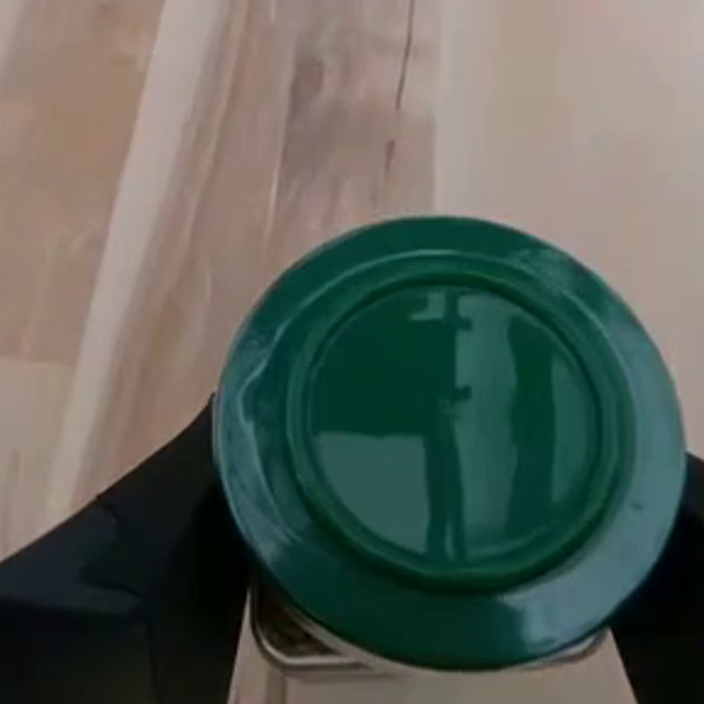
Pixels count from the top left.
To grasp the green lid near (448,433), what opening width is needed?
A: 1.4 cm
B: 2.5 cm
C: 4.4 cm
C
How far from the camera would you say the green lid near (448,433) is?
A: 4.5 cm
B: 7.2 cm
B
